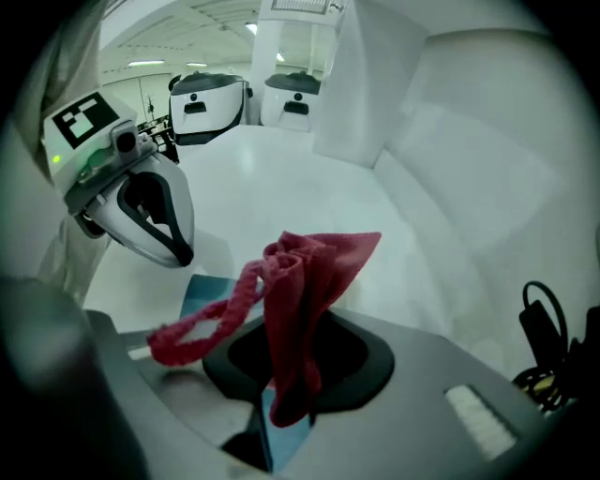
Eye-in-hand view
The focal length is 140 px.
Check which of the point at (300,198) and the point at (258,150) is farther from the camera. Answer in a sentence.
Of the point at (300,198) and the point at (258,150), the camera is farther from the point at (258,150).

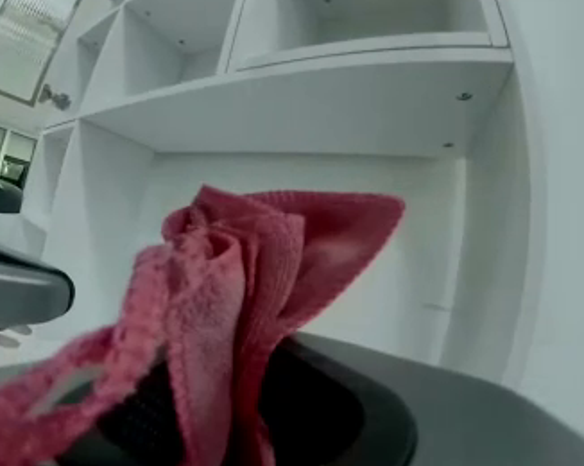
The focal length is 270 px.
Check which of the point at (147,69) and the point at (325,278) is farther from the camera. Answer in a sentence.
Of the point at (147,69) and the point at (325,278), the camera is farther from the point at (147,69).

